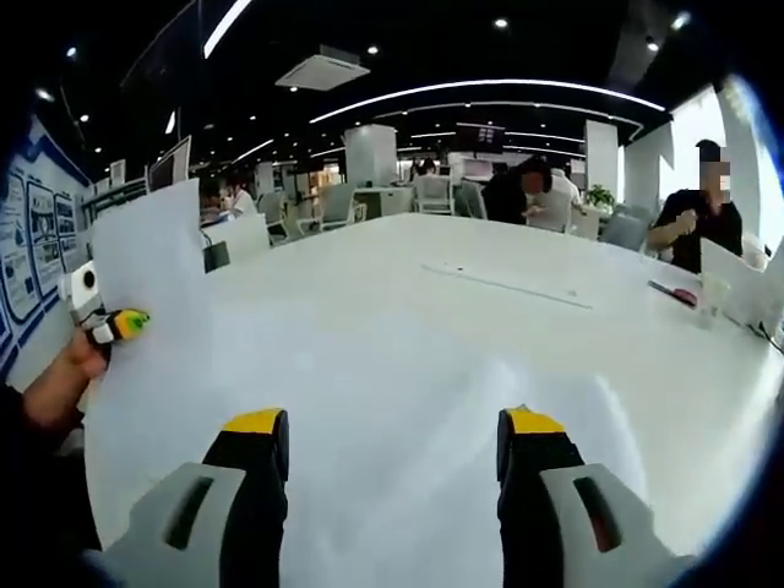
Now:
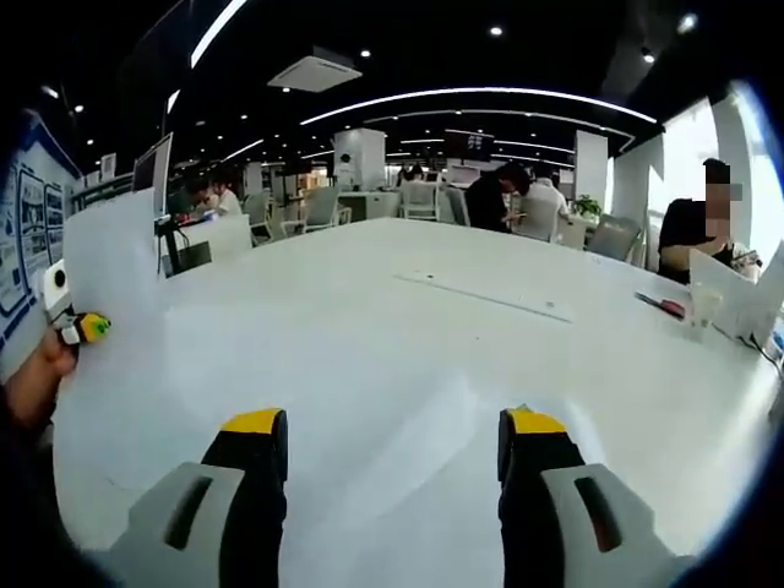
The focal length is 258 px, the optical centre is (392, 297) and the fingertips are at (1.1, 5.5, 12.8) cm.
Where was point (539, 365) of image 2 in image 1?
[566, 349]
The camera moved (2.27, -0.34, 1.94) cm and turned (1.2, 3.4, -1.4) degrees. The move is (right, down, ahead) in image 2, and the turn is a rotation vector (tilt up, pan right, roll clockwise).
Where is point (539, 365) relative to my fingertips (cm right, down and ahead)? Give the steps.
Same point in image 1: (566, 349)
Lens distortion: too large to triangulate
Depth ≈ 21.6 cm
Right of the camera ≈ 14.3 cm
Down from the camera ≈ 6.7 cm
From the fingertips = (right, down, depth) − fingertips = (14.3, 6.7, 21.6) − (1.1, 5.5, 12.8) = (13.2, 1.2, 8.8) cm
Between the fingers? no
